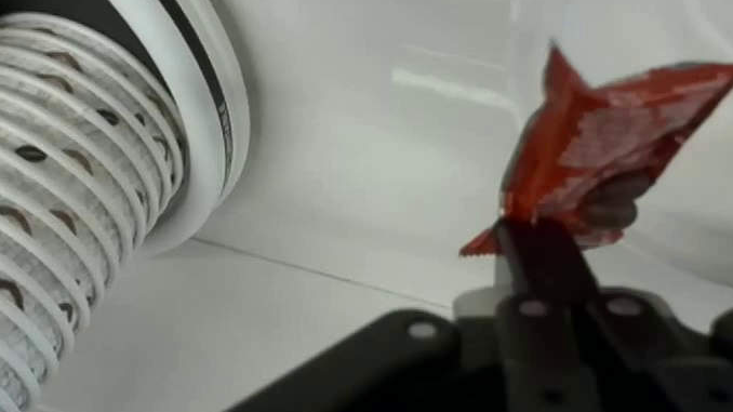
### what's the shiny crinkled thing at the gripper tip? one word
Packet

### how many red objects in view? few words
Just one

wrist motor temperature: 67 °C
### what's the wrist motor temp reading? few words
67 °C

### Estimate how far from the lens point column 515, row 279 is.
roughly 14.4 cm

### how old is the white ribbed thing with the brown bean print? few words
Can't tell from the photo

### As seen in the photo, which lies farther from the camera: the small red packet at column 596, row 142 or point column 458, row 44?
point column 458, row 44

